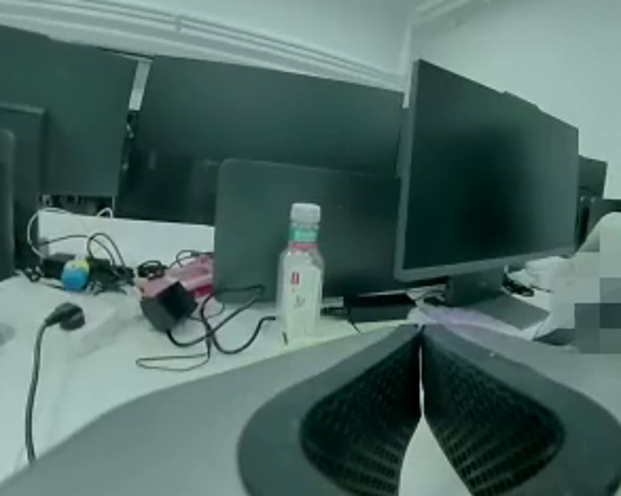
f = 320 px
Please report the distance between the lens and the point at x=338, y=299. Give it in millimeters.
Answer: It's about 617 mm away.
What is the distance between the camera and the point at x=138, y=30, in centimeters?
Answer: About 254.5 cm from the camera.
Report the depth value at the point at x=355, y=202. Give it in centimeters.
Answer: Looks like 57.1 cm.
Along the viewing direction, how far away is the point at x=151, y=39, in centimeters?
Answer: Approximately 264.5 cm.
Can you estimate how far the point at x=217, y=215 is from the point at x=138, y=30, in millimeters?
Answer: About 3154 mm, straight-line.
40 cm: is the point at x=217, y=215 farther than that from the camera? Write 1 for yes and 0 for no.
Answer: 1
